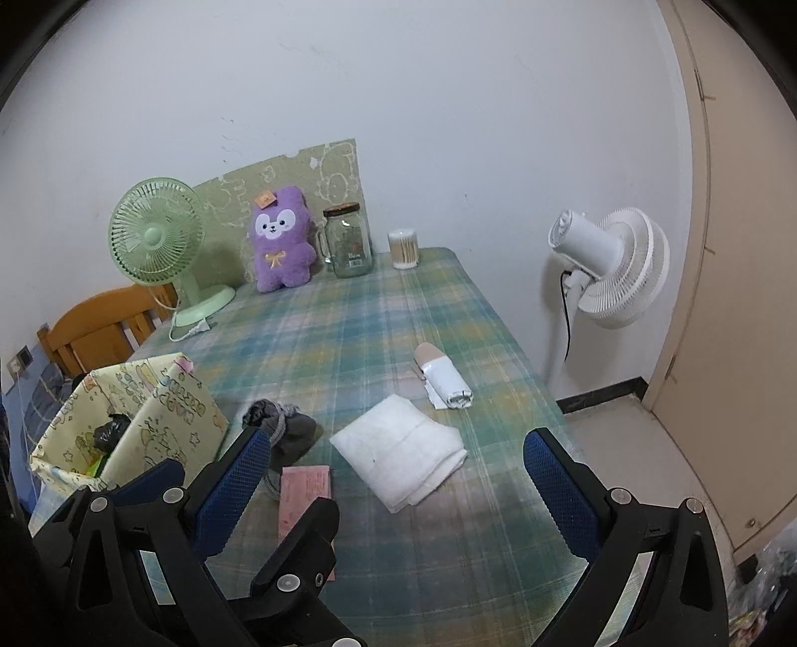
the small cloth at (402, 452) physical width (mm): 67
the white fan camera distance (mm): 488
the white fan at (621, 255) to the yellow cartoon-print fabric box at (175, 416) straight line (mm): 747
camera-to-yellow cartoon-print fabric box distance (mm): 201
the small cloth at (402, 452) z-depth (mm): 204
